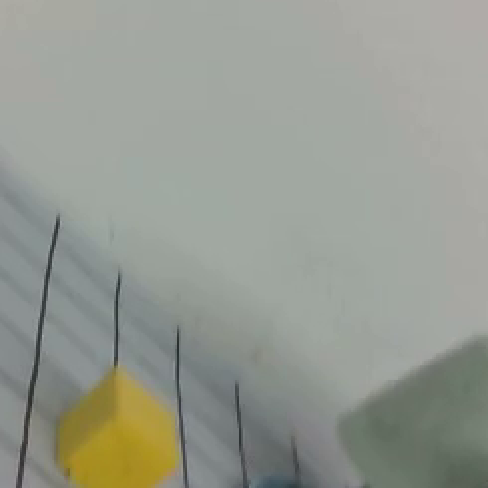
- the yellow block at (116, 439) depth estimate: 46.4 cm
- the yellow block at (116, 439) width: 4.8 cm
